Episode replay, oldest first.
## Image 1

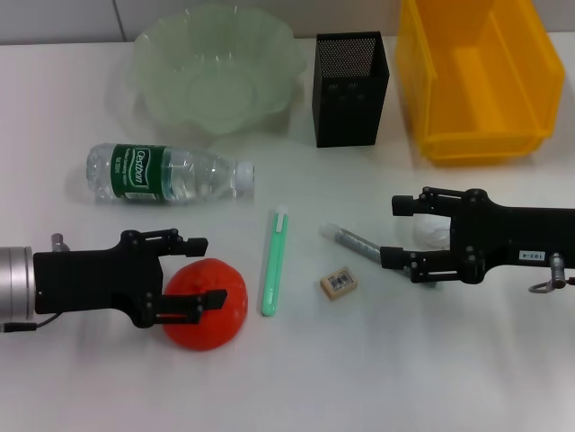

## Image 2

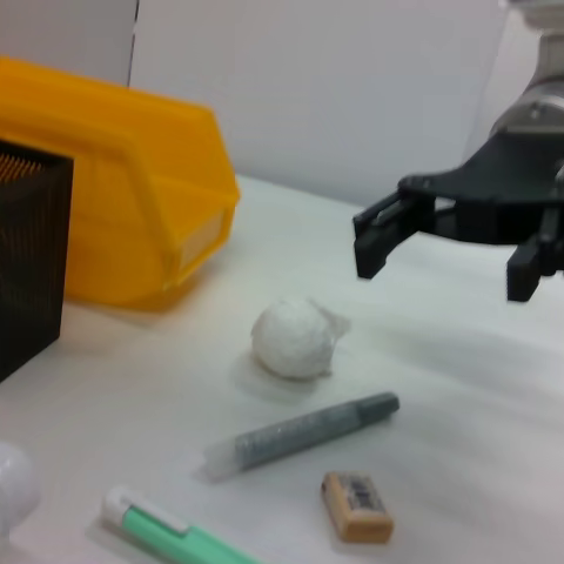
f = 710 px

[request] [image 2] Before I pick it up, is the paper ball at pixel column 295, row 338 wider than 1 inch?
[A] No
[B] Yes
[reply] [B] Yes
